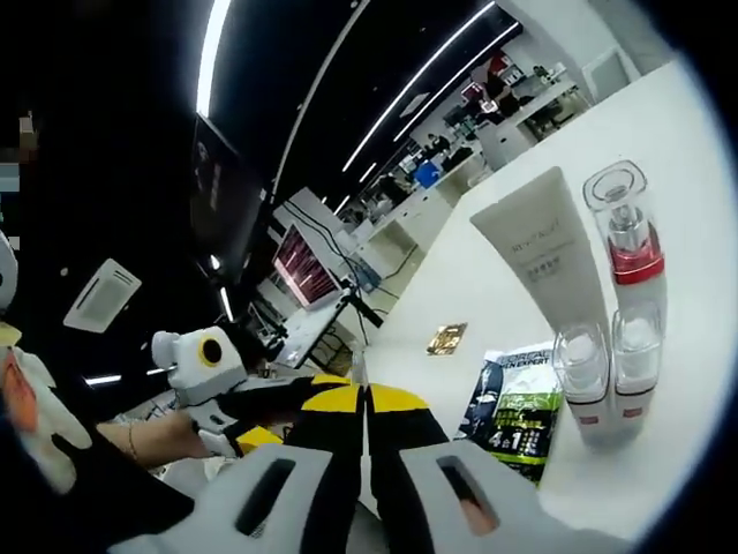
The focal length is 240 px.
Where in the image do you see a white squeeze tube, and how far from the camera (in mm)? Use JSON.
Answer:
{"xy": [542, 263], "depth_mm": 110}

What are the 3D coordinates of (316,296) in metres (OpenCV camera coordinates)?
(-0.161, 0.058, 0.789)

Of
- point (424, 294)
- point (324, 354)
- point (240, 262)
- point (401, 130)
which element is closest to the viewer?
point (424, 294)

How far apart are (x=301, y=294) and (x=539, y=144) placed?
1.13 metres

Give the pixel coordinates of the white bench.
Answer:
[680, 150]

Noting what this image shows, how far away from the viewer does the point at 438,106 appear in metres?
4.36

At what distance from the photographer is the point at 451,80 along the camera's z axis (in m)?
3.84

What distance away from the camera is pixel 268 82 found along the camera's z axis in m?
1.83

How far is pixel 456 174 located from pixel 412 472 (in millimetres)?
3098

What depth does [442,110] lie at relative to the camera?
434.9 cm

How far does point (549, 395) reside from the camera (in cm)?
16.1

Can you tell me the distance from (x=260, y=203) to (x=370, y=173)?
5505 mm

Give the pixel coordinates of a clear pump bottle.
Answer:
[624,248]

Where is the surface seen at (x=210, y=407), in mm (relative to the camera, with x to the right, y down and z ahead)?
(-132, 110, 155)

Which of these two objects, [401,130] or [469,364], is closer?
[469,364]

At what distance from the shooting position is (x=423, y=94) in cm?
437.4

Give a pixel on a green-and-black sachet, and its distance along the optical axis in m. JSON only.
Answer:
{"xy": [516, 406], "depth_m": 0.184}

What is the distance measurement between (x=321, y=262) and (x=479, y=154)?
7.174 ft

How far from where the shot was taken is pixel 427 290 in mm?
618

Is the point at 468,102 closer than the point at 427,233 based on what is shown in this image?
No

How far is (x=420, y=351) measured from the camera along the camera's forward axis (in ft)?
1.40
